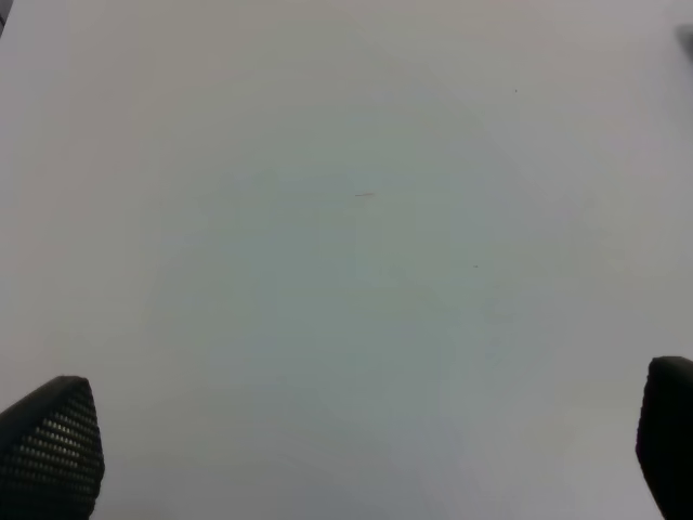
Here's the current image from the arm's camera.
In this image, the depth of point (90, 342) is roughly 39 centimeters.
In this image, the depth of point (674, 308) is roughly 40 centimeters.
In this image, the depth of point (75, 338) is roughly 40 centimeters.
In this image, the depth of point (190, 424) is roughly 37 centimeters.
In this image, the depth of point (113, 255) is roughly 43 centimeters.
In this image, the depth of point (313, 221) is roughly 44 centimeters.
